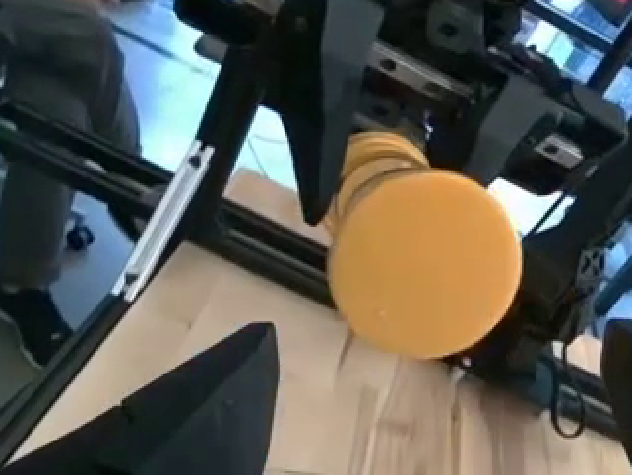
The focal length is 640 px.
(1) the depth at the seated person at (54,50)? Answer in cm.
Solution: 122 cm
(2) Measured from the camera, is the point at (40,410) farther than the point at (312,326)? True or false?
Solution: false
(3) Does the camera see the point at (154,231) at a greater distance than the point at (264,188)? True or false?
Solution: false
(4) How far from the camera would you say the point at (156,54) is? Answer in cm.
Solution: 298 cm
(5) How far does the point at (225,215) lie from the point of view of this shot? Answer in cm.
Solution: 68 cm
(6) Checking: how far is the point at (520,87) from my camera right now? Answer in cm.
Solution: 24 cm
(7) How much is the distance from the point at (40,410) to the seated person at (54,50)? Answer in cm.
Solution: 94 cm
